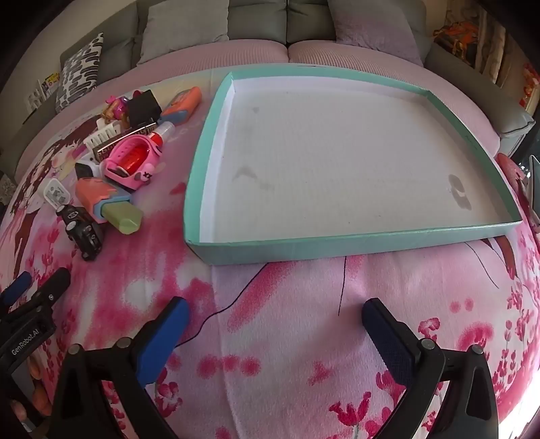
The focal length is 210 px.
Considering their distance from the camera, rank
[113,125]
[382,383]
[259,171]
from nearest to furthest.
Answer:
1. [382,383]
2. [259,171]
3. [113,125]

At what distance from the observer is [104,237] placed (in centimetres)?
12.6

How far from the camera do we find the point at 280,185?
0.14 m

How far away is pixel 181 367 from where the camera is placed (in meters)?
0.09

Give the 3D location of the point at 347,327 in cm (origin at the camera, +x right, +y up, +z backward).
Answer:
(3.9, -4.7, -9.8)

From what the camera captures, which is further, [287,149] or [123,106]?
[123,106]

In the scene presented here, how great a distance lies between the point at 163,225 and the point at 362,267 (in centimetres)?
13.3

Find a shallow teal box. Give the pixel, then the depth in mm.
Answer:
(337, 247), 100 mm

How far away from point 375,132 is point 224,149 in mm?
147

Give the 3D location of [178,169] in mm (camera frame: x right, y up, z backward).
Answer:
(-81, 59, -157)

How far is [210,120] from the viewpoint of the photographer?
14.5 centimetres

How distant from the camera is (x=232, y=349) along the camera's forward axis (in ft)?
0.31

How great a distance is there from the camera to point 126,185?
0.459ft

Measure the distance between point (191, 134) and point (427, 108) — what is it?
1.078 ft

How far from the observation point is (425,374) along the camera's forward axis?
0.04m

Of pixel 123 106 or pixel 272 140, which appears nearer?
pixel 272 140

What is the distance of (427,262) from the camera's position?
11.1 centimetres

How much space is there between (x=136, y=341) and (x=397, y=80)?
373 mm
